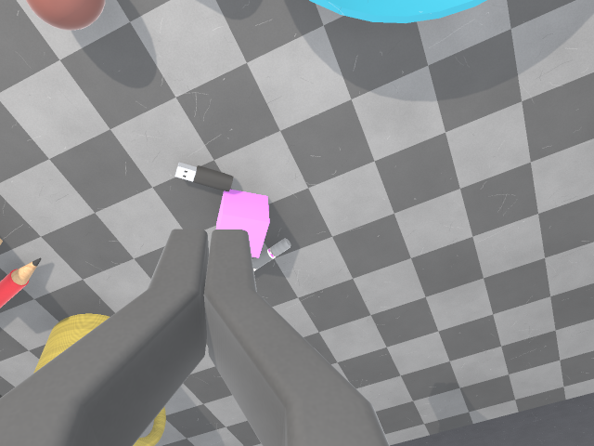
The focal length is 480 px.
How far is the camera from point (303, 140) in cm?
30.0

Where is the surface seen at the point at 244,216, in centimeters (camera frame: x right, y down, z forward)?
(-3.3, -0.4, 29.6)

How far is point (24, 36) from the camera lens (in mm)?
247

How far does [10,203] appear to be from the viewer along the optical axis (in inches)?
12.09

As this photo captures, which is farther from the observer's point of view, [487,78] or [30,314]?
[30,314]

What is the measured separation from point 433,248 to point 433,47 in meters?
0.15

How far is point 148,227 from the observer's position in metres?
0.33

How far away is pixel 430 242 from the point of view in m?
0.36

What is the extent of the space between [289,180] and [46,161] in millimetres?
156

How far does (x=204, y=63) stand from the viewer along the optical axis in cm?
26.5

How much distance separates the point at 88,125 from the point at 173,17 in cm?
8.5

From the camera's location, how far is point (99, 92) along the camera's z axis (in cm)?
26.9

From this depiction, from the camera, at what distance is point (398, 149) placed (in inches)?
12.18

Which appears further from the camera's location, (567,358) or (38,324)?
(567,358)

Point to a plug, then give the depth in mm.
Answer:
(204, 177), 297 mm

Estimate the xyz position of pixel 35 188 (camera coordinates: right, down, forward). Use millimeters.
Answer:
(-172, -23, 302)

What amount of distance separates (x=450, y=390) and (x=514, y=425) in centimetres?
181.8

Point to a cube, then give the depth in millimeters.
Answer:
(245, 216), 295 millimeters

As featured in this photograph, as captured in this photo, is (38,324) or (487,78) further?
(38,324)
